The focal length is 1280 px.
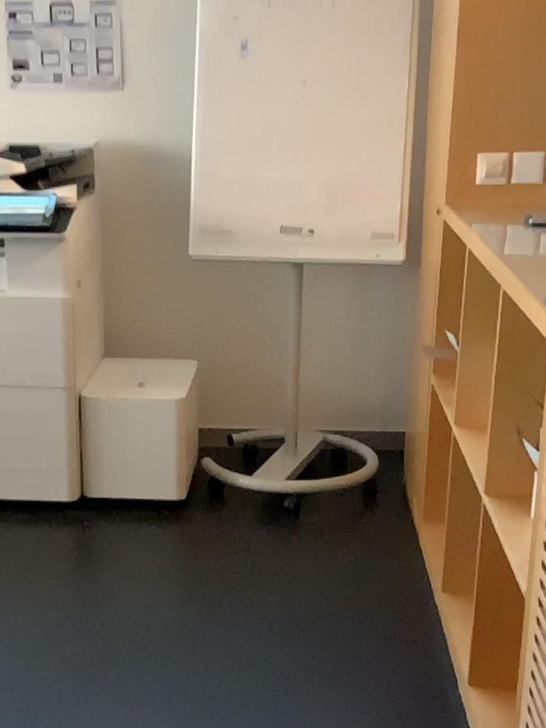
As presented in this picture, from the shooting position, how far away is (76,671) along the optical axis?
10.4ft

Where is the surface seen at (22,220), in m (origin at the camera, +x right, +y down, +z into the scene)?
(-0.79, -0.45, 4.05)

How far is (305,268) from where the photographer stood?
4541mm

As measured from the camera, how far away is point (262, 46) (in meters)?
4.29

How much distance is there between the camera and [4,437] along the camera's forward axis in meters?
4.22

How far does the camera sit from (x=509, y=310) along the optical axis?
9.74 ft

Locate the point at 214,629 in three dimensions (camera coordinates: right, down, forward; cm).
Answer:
(-16, 72, 342)

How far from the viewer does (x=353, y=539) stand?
13.5ft

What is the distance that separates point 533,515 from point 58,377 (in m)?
2.11

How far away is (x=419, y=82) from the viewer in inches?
169

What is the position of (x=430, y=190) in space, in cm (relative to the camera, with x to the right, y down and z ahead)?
(50, -55, 421)

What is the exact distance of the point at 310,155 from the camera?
4.32 m

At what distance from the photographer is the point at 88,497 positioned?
4330 millimetres
